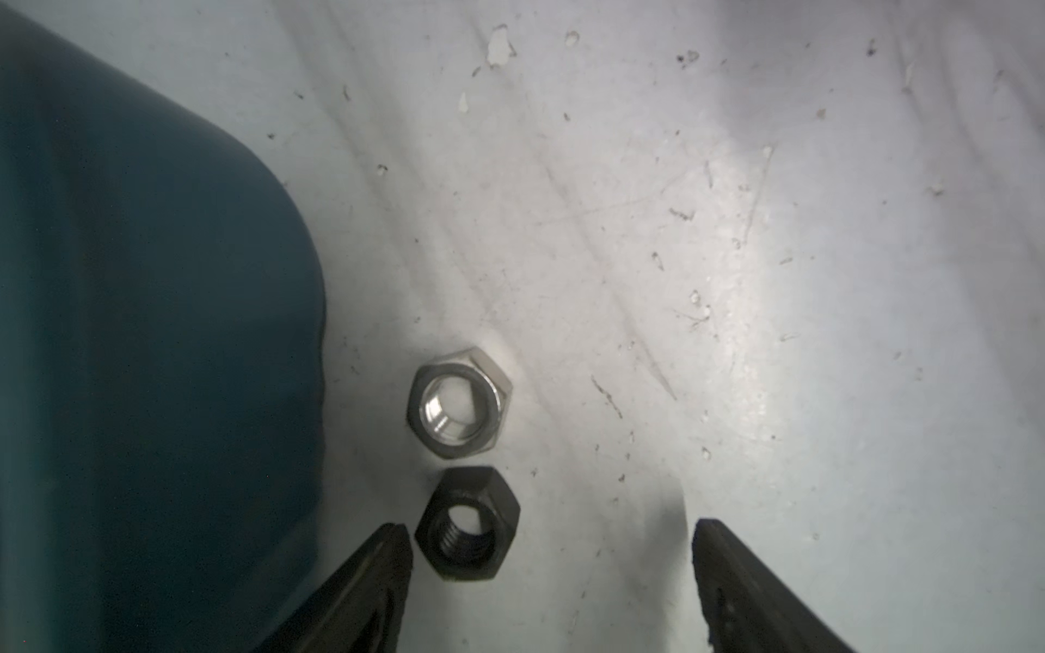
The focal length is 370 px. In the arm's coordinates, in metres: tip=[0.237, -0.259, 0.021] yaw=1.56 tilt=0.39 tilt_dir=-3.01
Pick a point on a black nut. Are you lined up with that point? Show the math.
Black nut: at (467, 523)
Where the gripper would land: (537, 517)
Gap right in the picture ≈ -0.019 m
Gap up in the picture ≈ -0.002 m
Picture right, in the arm's axes = (cos(yaw), sin(yaw)) = (cos(1.56), sin(1.56)) = (0.011, 1.000)
Picture up, in the arm's axes = (-sin(yaw), cos(yaw)) = (-1.000, 0.011)
Move = gap right × picture right + gap up × picture up = -0.019 × (0.011, 1.000) + (-0.002) × (-1.000, 0.011) = (0.002, -0.019) m
New position = tip + move = (0.237, -0.259) + (0.002, -0.019) = (0.239, -0.278) m
Length of the move = √(0.002² + (-0.019)²) = 0.019 m
Lined up (within 0.02 m)? 0.019 < 0.02, so yes
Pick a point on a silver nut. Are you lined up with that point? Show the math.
Silver nut: at (460, 402)
Where the gripper would land: (537, 517)
Gap right in the picture ≈ -0.020 m
Gap up in the picture ≈ 0.031 m
Picture right, in the arm's axes = (cos(yaw), sin(yaw)) = (cos(1.56), sin(1.56)) = (0.011, 1.000)
Picture up, in the arm's axes = (-sin(yaw), cos(yaw)) = (-1.000, 0.011)
Move = gap right × picture right + gap up × picture up = -0.020 × (0.011, 1.000) + 0.031 × (-1.000, 0.011) = (-0.031, -0.020) m
New position = tip + move = (0.237, -0.259) + (-0.031, -0.020) = (0.206, -0.279) m
Length of the move = √((-0.031)² + (-0.020)²) = 0.037 m
Lined up (within 0.02 m)? 0.037 ≥ 0.02, so no
